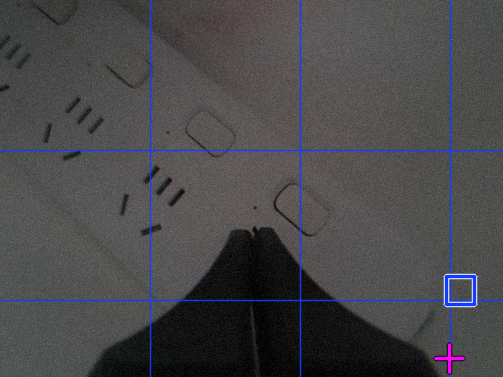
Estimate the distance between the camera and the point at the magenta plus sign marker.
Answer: approximately 5.6 in
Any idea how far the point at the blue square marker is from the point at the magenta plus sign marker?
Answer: approximately 1.0 in
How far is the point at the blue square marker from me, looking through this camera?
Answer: approximately 5.7 in
